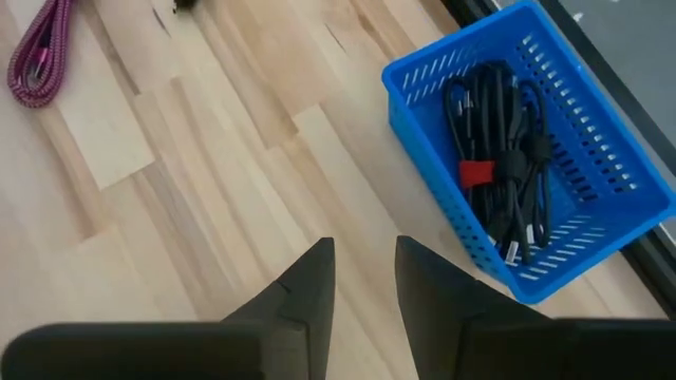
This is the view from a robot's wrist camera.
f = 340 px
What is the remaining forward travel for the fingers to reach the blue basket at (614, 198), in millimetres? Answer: 107 mm.
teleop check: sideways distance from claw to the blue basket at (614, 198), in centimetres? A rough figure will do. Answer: 17 cm right.
